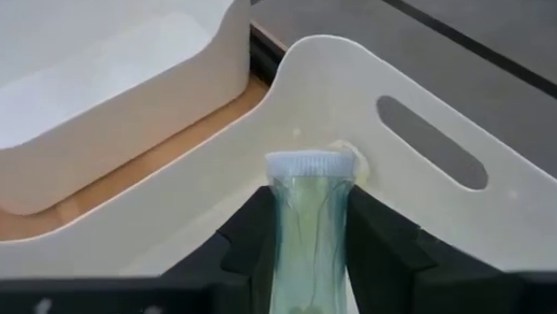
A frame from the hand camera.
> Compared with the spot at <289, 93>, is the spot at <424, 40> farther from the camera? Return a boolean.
true
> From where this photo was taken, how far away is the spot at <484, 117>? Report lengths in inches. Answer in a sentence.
Seen from the camera, the spot at <484, 117> lies at a depth of 41.7 inches.
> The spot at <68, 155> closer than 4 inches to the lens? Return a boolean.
false
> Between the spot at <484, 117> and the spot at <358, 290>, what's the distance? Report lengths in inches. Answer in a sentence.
The distance of the spot at <484, 117> from the spot at <358, 290> is about 45.6 inches.
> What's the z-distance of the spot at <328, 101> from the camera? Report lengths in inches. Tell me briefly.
The depth of the spot at <328, 101> is 7.4 inches.
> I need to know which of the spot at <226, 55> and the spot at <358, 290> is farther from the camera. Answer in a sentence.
Between the spot at <226, 55> and the spot at <358, 290>, the more distant from the lens is the spot at <226, 55>.
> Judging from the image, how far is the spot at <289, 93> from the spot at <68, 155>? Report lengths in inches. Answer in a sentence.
The 3D distance between the spot at <289, 93> and the spot at <68, 155> comes to 4.9 inches.
